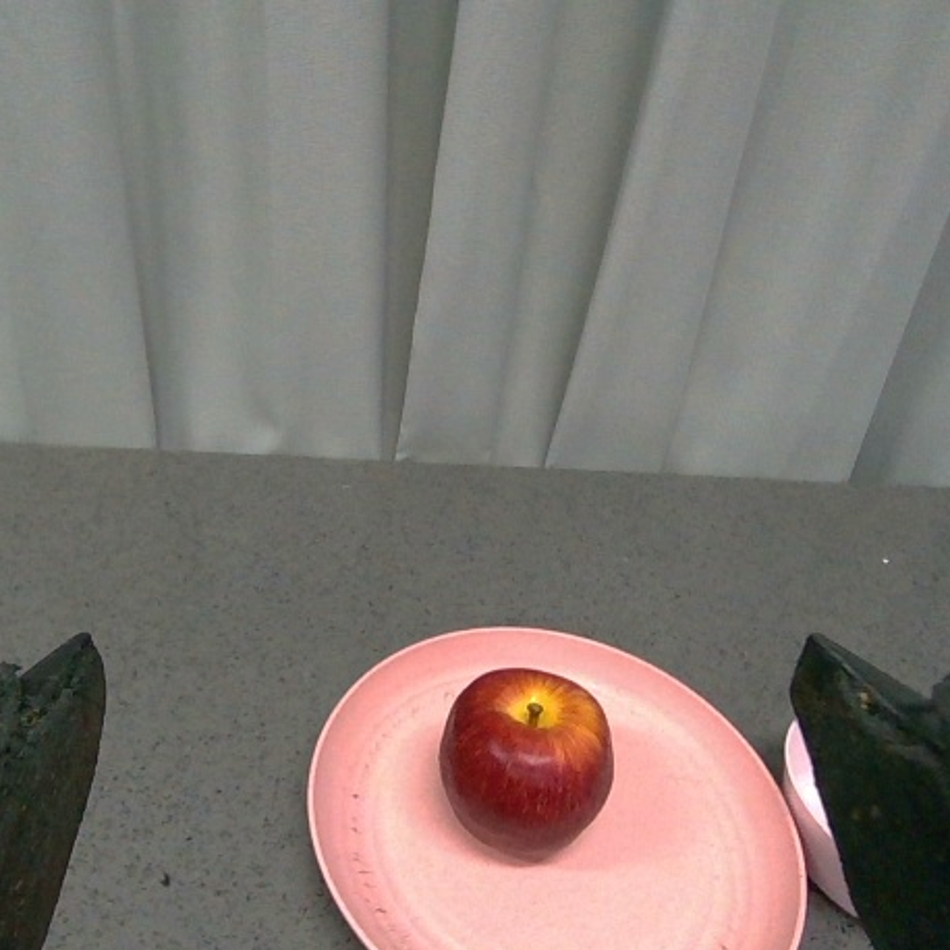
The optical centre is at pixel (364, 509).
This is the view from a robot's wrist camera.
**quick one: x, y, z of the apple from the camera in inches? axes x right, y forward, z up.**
(2.7, 13.9, -4.0)

